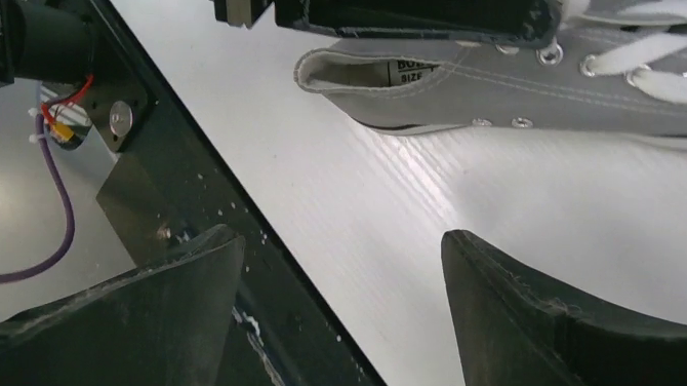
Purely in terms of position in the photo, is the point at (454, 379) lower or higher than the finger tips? Lower
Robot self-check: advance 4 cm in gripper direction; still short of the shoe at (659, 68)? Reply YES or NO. YES
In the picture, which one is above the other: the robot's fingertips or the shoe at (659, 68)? The shoe at (659, 68)
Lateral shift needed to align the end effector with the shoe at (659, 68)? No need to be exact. Right: 5 in
